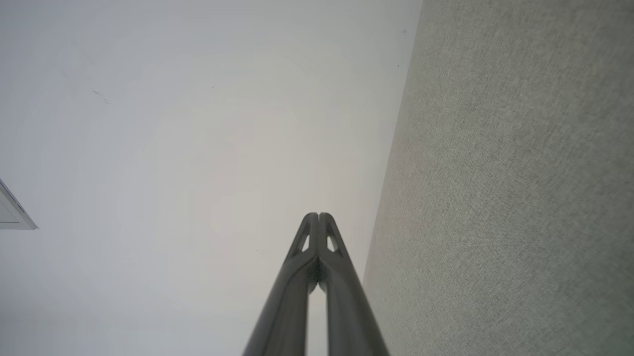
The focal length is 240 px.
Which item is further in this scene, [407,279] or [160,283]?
[160,283]

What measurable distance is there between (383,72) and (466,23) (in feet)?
1.33

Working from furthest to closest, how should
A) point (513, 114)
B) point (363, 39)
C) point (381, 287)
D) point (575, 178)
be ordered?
point (363, 39) > point (381, 287) > point (513, 114) > point (575, 178)

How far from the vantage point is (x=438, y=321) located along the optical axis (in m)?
0.23

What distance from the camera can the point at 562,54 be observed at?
11.5 centimetres

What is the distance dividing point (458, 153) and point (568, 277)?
4.41 inches

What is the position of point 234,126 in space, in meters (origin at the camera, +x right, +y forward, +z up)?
(-0.201, 0.595, 0.174)

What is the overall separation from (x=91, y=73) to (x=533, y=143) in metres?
0.69

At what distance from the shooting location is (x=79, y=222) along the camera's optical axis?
0.60 m

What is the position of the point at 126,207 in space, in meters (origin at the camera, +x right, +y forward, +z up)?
(-0.481, 0.608, -0.025)

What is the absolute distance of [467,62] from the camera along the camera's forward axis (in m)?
0.18

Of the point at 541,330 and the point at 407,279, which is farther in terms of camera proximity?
the point at 407,279

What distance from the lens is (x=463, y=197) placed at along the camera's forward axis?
0.629ft

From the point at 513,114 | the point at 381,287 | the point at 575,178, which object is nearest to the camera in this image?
the point at 575,178

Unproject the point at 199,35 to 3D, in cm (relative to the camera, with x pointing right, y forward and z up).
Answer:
(-24.3, 49.6, 33.8)

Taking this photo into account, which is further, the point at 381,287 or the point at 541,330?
the point at 381,287

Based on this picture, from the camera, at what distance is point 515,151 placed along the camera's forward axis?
0.14 meters

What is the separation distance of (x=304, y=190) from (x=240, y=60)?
1.145ft

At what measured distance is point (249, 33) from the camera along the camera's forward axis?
1.653 feet

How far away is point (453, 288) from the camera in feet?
0.67

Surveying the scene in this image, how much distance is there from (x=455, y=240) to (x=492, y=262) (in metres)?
0.04

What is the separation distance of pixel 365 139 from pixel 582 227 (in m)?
0.55

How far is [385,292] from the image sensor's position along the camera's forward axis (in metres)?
0.38
